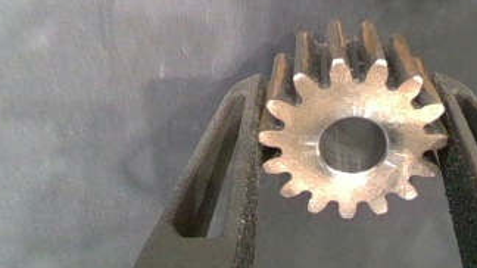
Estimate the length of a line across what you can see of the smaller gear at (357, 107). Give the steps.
True size ~ 4.4 cm
Edges: (338, 210), (373, 27)
Size in the image = sqrt((373 - 338)**2 + (210 - 27)**2) = 186 px
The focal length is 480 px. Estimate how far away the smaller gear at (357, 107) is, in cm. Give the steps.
Depth = focal length * true size / size in the image = 480 * 4.4 / 186 = 11.4 cm
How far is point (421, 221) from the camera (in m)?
0.168
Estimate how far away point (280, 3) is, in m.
0.138
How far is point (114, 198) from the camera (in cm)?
16.4
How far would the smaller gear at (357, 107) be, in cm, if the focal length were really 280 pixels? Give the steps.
Depth = focal length * true size / size in the image = 280 * 4.4 / 186 = 6.6 cm
